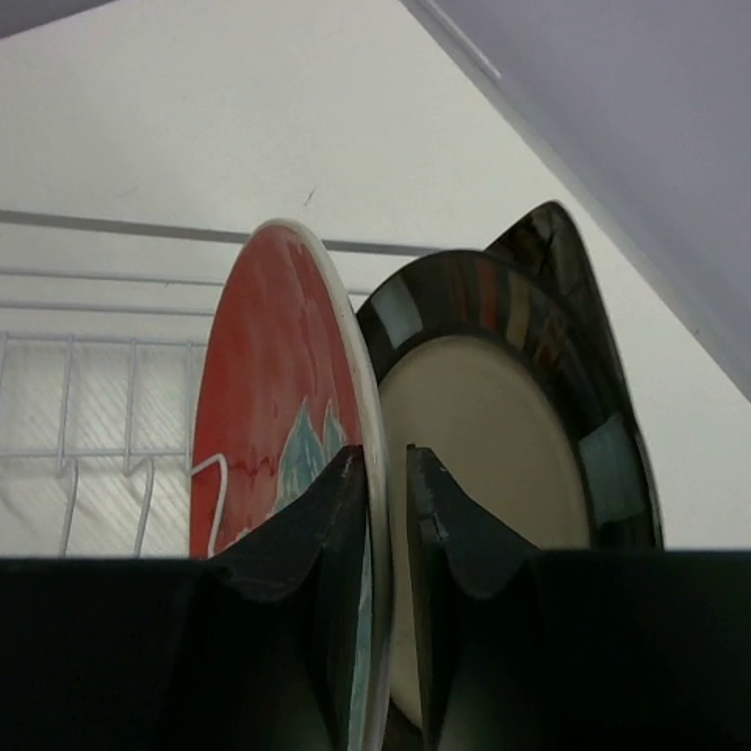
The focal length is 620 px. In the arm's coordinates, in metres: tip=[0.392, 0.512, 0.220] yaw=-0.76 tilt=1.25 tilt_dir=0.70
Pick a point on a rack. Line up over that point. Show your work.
Rack: at (43, 407)
Where the gripper would land: (262, 545)
Error right in the picture: about -0.120 m
Error up in the picture: about 0.065 m
Picture right, in the arm's axes = (cos(yaw), sin(yaw)) = (cos(-0.76), sin(-0.76)) = (0.725, -0.689)
Picture up, in the arm's axes = (-sin(yaw), cos(yaw)) = (0.689, 0.725)
Move = error right * picture right + error up * picture up = -0.120 * (0.725, -0.689) + 0.065 * (0.689, 0.725) = (-0.042, 0.130) m
New position = tip + move = (0.392, 0.512) + (-0.042, 0.130) = (0.350, 0.642) m
Length of the move = sqrt((-0.042)^2 + 0.130^2) = 0.137 m
Already lined up (within 0.02 m)? 0.137 >= 0.02, so no
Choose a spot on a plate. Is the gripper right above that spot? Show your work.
Plate: at (287, 395)
Where the gripper would land: (262, 545)
Error right in the picture: about -0.015 m, ignoring height (the point only appears right of the landing spot because of the viewpoint)
Error up in the picture: about 0.032 m
Picture right, in the arm's axes = (cos(yaw), sin(yaw)) = (cos(-0.76), sin(-0.76)) = (0.725, -0.689)
Picture up, in the arm's axes = (-sin(yaw), cos(yaw)) = (0.689, 0.725)
Move = error right * picture right + error up * picture up = -0.015 * (0.725, -0.689) + 0.032 * (0.689, 0.725) = (0.011, 0.034) m
New position = tip + move = (0.392, 0.512) + (0.011, 0.034) = (0.403, 0.546) m
Length of the move = sqrt(0.011^2 + 0.034^2) = 0.036 m
Lined up (within 0.02 m)? 0.036 >= 0.02, so no
